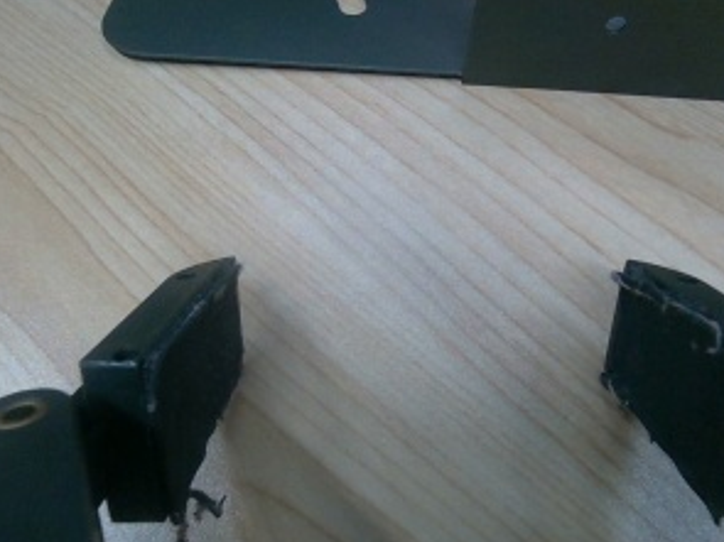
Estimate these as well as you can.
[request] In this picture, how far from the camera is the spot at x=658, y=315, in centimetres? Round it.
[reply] About 7 cm
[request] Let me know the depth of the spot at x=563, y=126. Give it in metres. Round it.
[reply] About 0.13 m
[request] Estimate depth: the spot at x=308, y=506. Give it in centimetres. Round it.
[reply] About 9 cm
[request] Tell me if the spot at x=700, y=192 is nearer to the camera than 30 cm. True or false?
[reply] True
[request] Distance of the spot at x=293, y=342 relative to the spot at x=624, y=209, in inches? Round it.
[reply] About 3 in
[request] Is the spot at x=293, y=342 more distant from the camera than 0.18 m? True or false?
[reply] False
